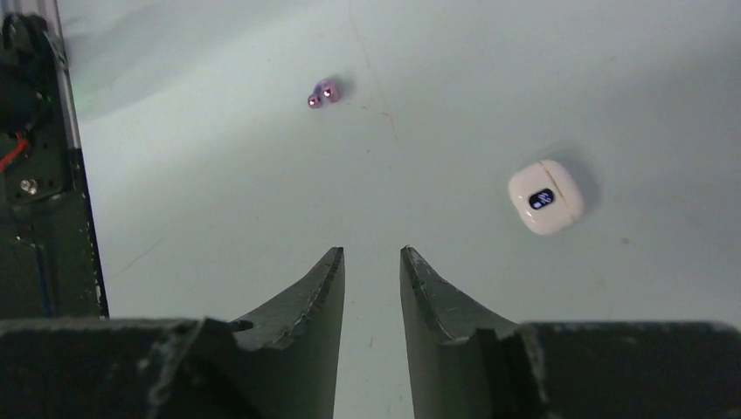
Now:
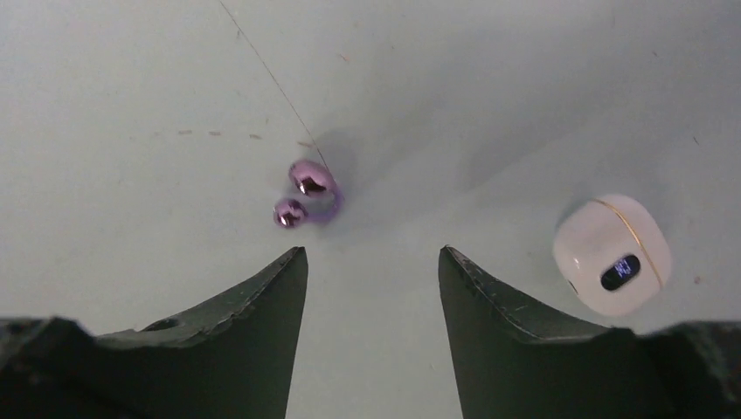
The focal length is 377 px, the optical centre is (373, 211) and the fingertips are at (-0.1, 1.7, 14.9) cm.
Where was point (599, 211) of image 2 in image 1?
[536, 169]
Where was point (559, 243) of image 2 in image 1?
[512, 187]
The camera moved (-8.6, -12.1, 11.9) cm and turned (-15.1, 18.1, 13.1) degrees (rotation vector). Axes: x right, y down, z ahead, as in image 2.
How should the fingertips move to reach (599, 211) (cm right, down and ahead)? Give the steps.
Match in image 1: (536, 169)
Lens distortion: small
Corrected for the turn = (536, 169) rotated by (15.1, -18.1, -13.1) degrees = (390, 47)
Shift in x = 390 - 599 = -209 px
Pixels from centre = 390 - 373 = 17 px
Depth = (focal length * move right - pixels from centre * move ahead) / shift = (377 * (-8.6) - 17 * 11.9) / (-209) = (-3242.2 - 202.3) / (-209) = -3444.5 / (-209) = 16.5 cm
Right of the camera = (x - centre x) * depth / focal length = (599 - 373) * 16.5 / 377 = 9.9 cm
Down from the camera = (y - centre y) * depth / focal length = (211 - 211) * 16.5 / 377 = 0.0 cm
Offset = (right, down, depth) - fingertips = (9.9, 0.0, 16.5) - (-0.1, 1.7, 14.9) = (10.0, -1.7, 1.6) cm
Would the fingertips close on that exact spot? no
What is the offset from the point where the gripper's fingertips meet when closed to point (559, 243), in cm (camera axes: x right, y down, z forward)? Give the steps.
Match in image 1: (512, 187)
Lens distortion: small
Corrected for the turn = (512, 187) rotated by (15.1, -18.1, -13.1) degrees = (371, 70)
Shift in x = 371 - 559 = -188 px
Pixels from centre = 371 - 373 = -2 px
Depth = (focal length * move right - pixels from centre * move ahead) / shift = (377 * (-8.6) - (-2) * 11.9) / (-188) = (-3242.2 - (-23.8)) / (-188) = -3218.4 / (-188) = 17.1 cm
Right of the camera = (x - centre x) * depth / focal length = (559 - 373) * 17.1 / 377 = 8.4 cm
Down from the camera = (y - centre y) * depth / focal length = (243 - 211) * 17.1 / 377 = 1.5 cm
Offset = (right, down, depth) - fingertips = (8.4, 1.5, 17.1) - (-0.1, 1.7, 14.9) = (8.5, -0.2, 2.2) cm
Would the fingertips close on that exact spot? no
